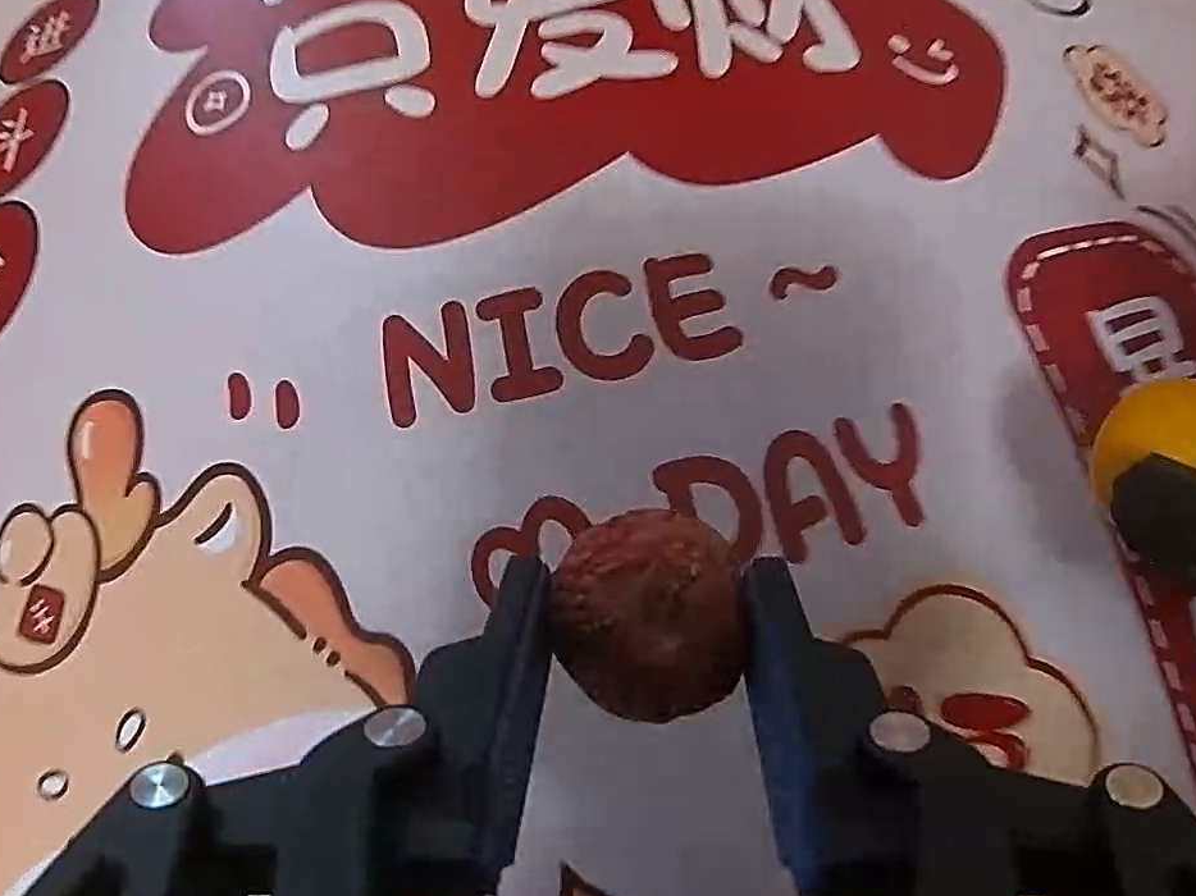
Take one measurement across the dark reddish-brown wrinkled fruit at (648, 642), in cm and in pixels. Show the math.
Physical size ≈ 3.2 cm
Opposite edges: (628, 512), (661, 722)
Apparent size = √((661 − 628)² + (722 − 512)²) = 213 px
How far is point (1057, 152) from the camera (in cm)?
24.4
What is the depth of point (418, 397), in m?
0.192
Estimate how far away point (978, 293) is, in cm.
21.5
